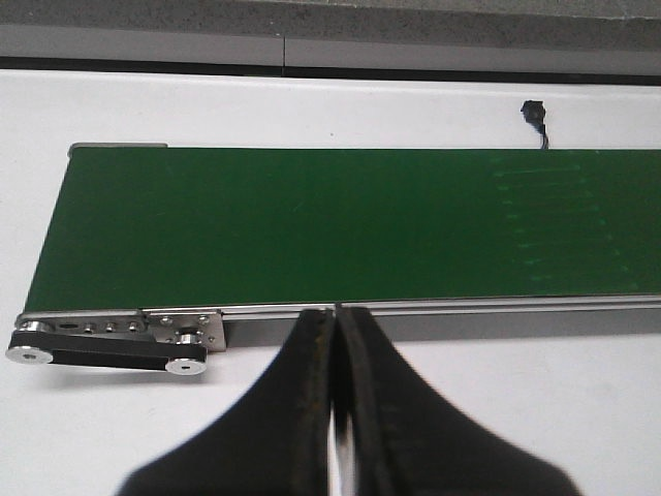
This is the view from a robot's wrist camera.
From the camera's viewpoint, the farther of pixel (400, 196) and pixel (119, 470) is pixel (400, 196).
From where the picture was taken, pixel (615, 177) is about forty-four centimetres away.
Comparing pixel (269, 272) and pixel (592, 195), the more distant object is pixel (592, 195).
